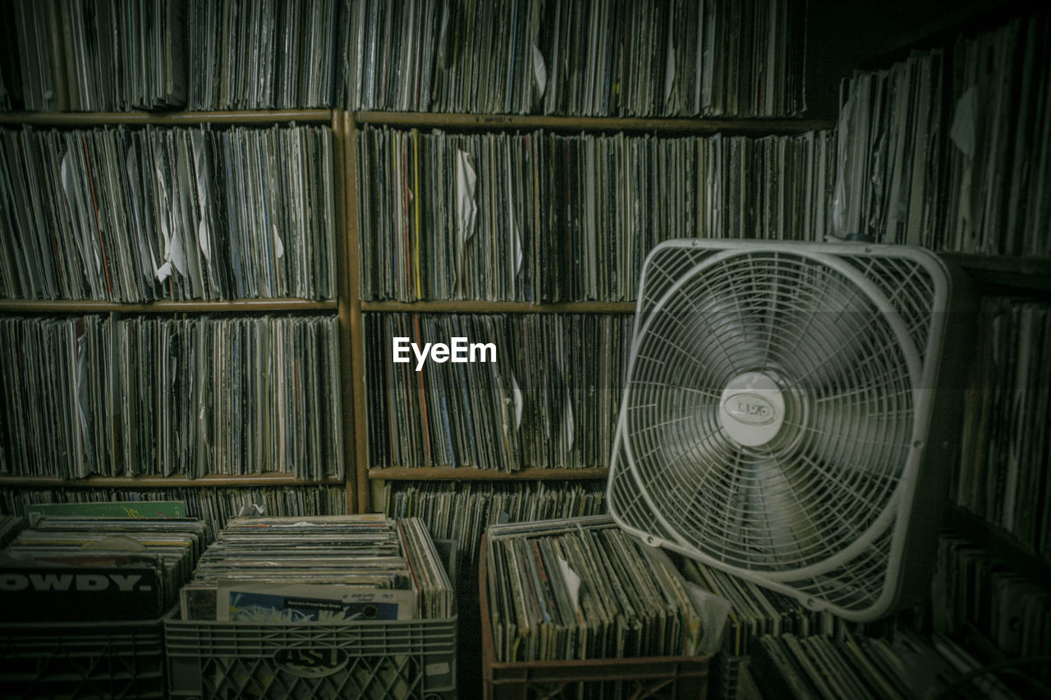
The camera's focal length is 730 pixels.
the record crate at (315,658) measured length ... 16.0 in
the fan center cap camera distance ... 38.4 in
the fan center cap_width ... 3.9 in
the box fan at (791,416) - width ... 19.7 in
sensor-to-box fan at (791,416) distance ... 37.4 in
